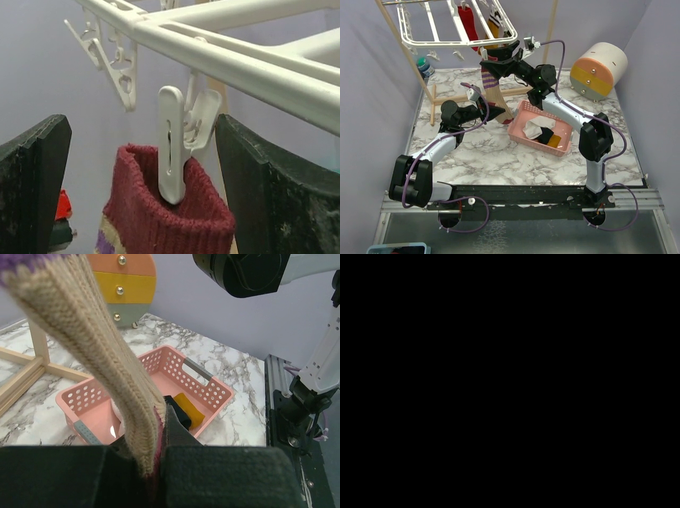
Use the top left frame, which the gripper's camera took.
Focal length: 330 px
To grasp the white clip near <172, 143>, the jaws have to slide right.
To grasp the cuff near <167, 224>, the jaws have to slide right.
